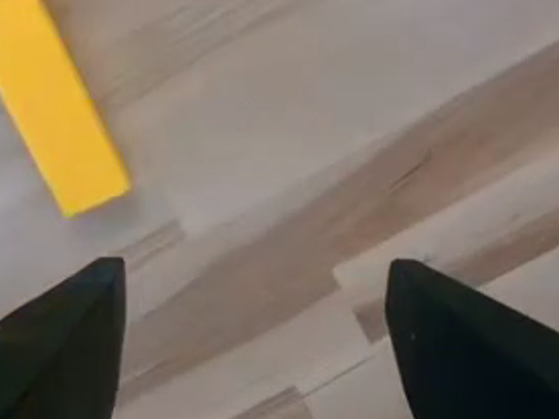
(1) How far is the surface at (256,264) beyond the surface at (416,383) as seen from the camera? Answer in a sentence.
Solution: The surface at (256,264) is farther by 0.189 meters.
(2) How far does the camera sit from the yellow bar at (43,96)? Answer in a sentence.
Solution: That's 0.239 meters.
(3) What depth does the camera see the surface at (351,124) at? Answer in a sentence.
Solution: It's 0.277 meters away.
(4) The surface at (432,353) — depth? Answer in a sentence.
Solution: I'd say 0.095 meters.
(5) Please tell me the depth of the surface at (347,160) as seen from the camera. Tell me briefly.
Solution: 0.281 meters.
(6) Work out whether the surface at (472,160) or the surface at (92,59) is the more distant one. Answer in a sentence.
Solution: The surface at (472,160) is further away.
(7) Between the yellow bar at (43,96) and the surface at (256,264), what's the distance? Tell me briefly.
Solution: Around 0.114 meters, point to point.
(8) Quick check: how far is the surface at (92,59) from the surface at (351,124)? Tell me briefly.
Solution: Estimated: 0.109 meters.
